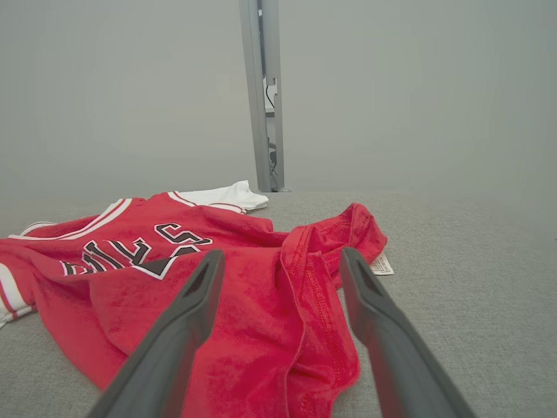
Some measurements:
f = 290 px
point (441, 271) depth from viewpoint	258 mm
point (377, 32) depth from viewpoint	584 mm
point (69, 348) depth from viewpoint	182 mm
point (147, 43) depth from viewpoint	602 mm
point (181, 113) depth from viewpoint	663 mm
